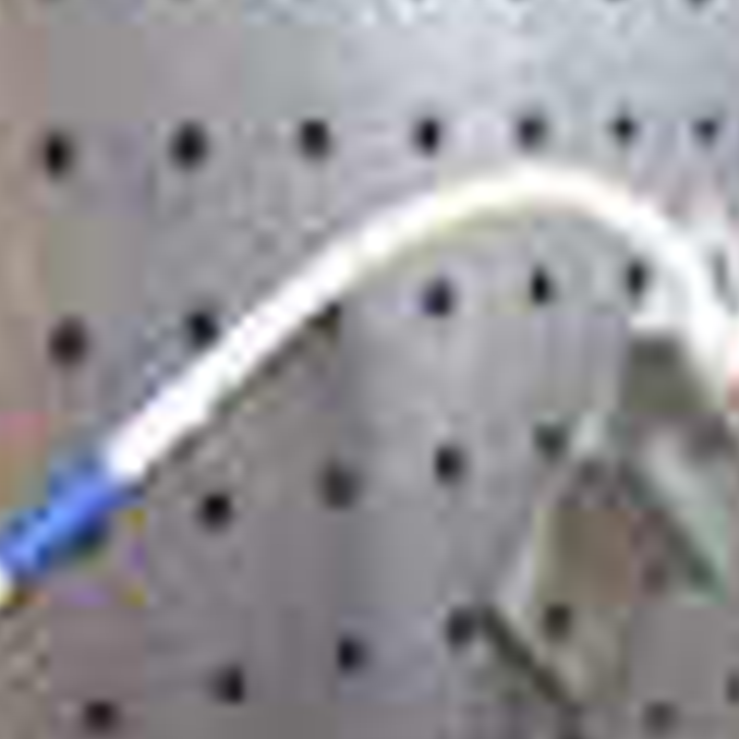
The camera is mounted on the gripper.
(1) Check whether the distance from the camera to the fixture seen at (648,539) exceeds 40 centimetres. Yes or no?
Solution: no
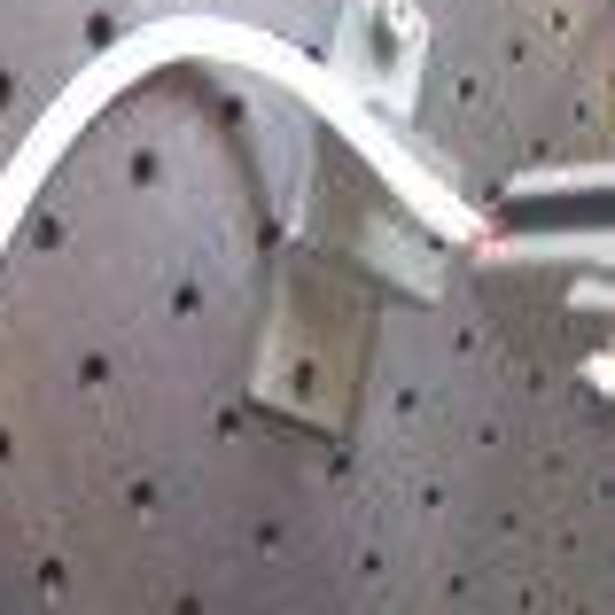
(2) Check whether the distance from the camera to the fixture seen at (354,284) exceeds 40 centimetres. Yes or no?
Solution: no
